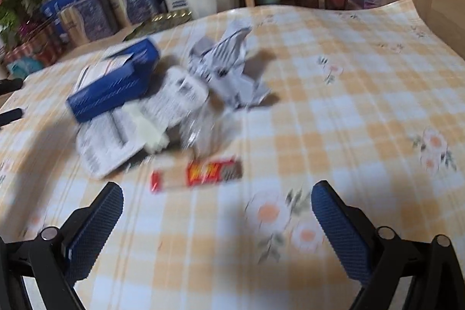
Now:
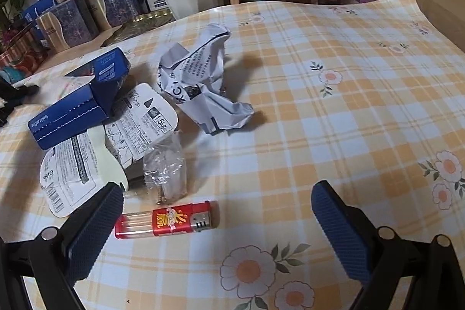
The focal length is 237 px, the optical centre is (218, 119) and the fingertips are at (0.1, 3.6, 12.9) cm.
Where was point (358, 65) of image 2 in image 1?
[358, 60]
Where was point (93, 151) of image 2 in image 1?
[131, 120]
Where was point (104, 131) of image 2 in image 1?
[141, 103]
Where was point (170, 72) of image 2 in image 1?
[199, 58]
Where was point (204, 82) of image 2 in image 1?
[229, 66]
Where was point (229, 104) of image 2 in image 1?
[250, 84]
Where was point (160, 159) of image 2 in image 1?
[196, 122]
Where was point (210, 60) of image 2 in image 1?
[234, 49]
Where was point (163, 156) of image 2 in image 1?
[197, 120]
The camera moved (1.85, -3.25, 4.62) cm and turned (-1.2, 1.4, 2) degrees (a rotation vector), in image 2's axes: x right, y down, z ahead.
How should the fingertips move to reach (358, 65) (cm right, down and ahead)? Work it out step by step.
In image 1: (358, 60)
Lens distortion: too large to triangulate
Depth ≈ 27.2 cm
Right of the camera ≈ 18.9 cm
Down from the camera ≈ -7.3 cm
Offset = (right, down, depth) − fingertips = (18.9, -7.3, 27.2) − (0.1, 3.6, 12.9) = (18.8, -10.9, 14.3) cm
If I closed now, would that point be between the fingertips? no
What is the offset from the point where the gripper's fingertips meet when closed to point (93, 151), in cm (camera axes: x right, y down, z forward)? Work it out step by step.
In image 1: (131, 120)
Lens distortion: too large to triangulate
Depth ≈ 21.5 cm
Right of the camera ≈ -12.7 cm
Down from the camera ≈ 3.3 cm
Offset = (right, down, depth) − fingertips = (-12.7, 3.3, 21.5) − (0.1, 3.6, 12.9) = (-12.8, -0.3, 8.6) cm
If I closed now, would that point be between the fingertips? no
